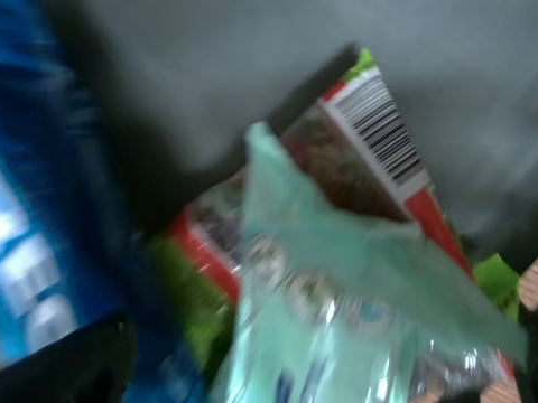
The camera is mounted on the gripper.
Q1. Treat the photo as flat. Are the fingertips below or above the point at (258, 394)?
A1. The fingertips appear above the point at (258, 394) in the photo.

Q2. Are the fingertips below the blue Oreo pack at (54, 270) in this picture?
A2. Yes.

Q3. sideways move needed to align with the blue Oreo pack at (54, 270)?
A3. About 7.6 cm to the left.

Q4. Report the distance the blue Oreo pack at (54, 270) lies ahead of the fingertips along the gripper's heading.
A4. Around 1.4 cm to go.

